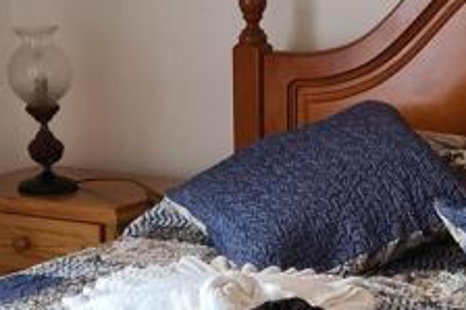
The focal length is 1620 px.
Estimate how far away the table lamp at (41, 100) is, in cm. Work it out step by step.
Edge pixels: (35, 26), (51, 196)
Physical size ≈ 38.8 cm
Apparent size = √((51 - 35)² + (196 - 26)²) = 171 px
Depth = focal length · physical size / apparent size = 1620 · 38.8 / 171 = 367.6 cm
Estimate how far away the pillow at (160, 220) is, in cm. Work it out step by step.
Edge pixels: (123, 232), (207, 238)
Physical size ≈ 17.2 cm
Apparent size = √((207 - 123)² + (238 - 232)²) = 84 px
Depth = focal length · physical size / apparent size = 1620 · 17.2 / 84 = 331.7 cm
